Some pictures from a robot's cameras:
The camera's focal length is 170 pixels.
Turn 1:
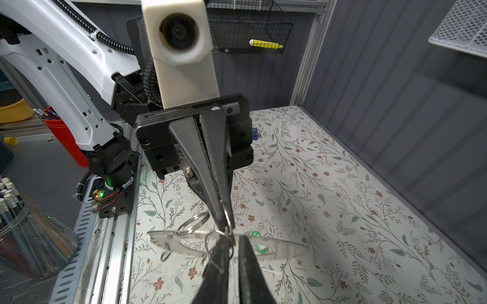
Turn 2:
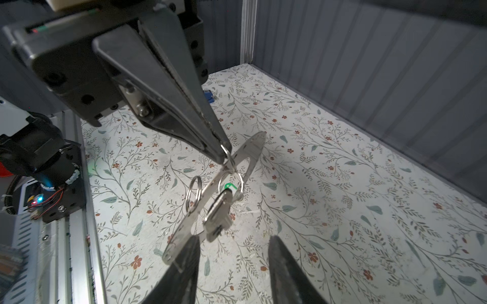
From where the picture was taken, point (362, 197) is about 15 inches away.
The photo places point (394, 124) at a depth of 19 inches.
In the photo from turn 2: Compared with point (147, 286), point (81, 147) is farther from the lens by 8 inches.
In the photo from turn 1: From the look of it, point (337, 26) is 25 inches from the camera.
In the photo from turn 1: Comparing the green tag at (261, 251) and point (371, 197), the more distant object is point (371, 197).
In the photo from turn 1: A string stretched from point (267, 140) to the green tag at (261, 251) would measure 15 inches.
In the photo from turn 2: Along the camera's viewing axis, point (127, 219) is 14 inches out.
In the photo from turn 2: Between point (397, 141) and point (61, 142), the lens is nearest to point (61, 142).
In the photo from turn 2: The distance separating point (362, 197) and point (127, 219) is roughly 20 inches.
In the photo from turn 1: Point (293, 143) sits 25 inches from the camera.
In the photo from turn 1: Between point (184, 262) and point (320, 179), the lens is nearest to point (184, 262).
